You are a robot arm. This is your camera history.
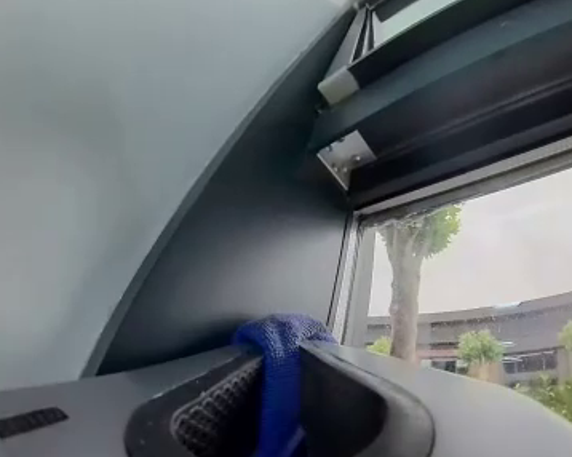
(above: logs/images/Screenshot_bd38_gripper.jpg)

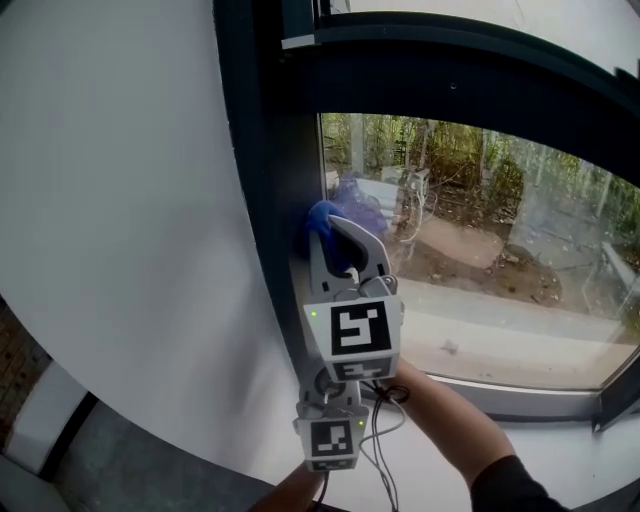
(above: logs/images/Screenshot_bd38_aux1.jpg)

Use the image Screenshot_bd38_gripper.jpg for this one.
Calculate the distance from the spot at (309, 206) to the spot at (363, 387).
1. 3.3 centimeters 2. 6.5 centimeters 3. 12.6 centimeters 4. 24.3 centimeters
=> 3
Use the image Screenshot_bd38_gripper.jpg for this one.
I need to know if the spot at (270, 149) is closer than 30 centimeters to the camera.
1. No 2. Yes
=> 2
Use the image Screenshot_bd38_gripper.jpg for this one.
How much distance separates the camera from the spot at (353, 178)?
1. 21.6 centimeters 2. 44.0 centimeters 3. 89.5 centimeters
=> 1
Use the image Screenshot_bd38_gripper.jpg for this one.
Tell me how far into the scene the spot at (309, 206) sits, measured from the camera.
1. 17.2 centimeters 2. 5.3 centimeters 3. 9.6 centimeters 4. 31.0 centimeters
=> 1
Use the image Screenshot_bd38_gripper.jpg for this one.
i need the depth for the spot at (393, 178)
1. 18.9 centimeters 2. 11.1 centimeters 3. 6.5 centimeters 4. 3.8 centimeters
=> 1
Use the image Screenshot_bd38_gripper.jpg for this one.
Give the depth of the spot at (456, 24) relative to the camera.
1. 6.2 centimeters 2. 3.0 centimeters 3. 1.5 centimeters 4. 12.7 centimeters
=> 4
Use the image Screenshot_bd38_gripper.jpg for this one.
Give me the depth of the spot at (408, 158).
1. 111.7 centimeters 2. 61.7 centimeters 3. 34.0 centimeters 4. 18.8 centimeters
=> 4
